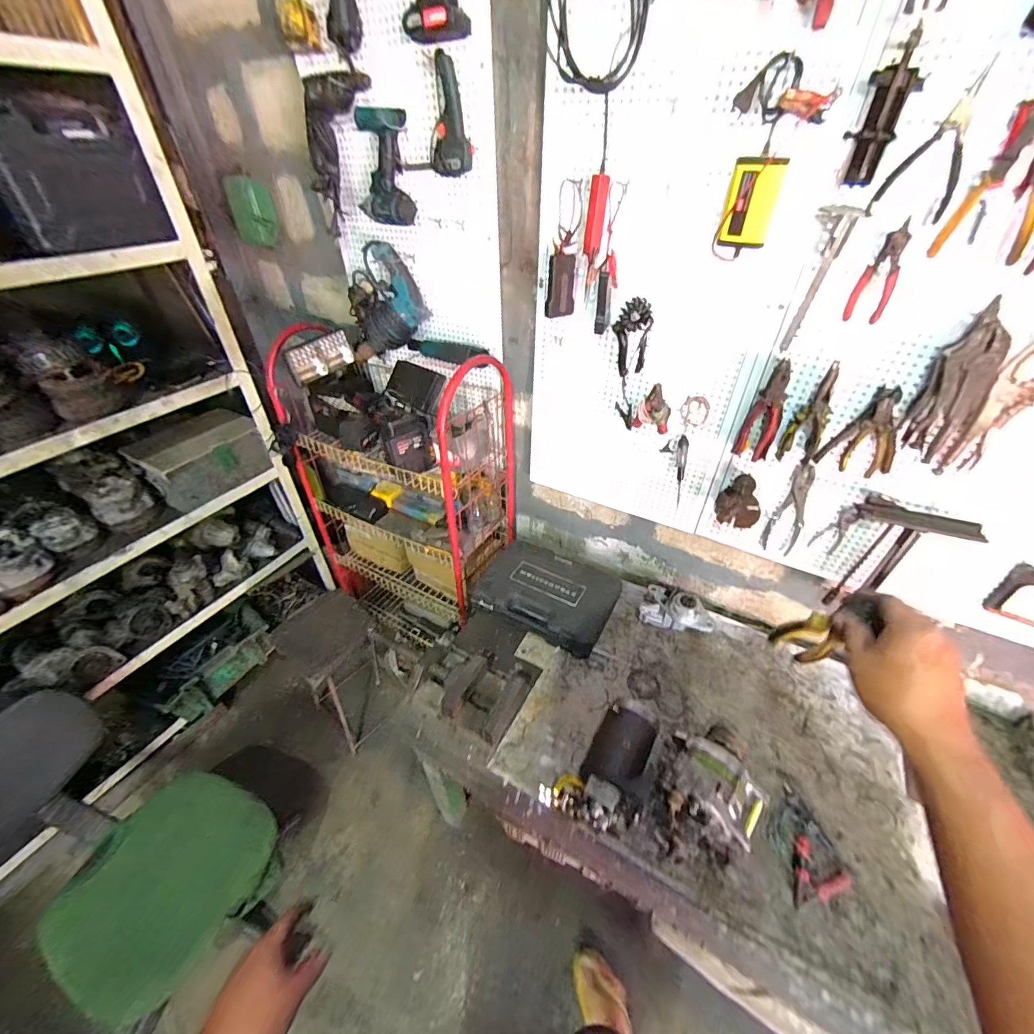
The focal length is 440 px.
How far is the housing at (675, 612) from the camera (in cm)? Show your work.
Edges: (637, 609), (714, 623)
Real span across the line of sight ≈ 22.2 cm
Apparent span = √((714 - 637)² + (623 - 609)²) = 78 px
Depth = focal length · real span / apparent span = 440 · 22.2 / 78 = 125.2 cm
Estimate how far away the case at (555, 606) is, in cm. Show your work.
Edges: (488, 563), (607, 622)
Real span across the line of sight ≈ 38.9 cm
Apparent span = √((607 - 488)² + (622 - 563)²) = 133 px
Depth = focal length · real span / apparent span = 440 · 38.9 / 133 = 128.7 cm
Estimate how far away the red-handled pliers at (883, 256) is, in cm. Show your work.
Edges: (899, 227), (849, 319)
Real span across the line of sight ≈ 16.9 cm
Apparent span = √((899 - 849)² + (319 - 227)²) = 105 px
Depth = focal length · real span / apparent span = 440 · 16.9 / 105 = 70.8 cm
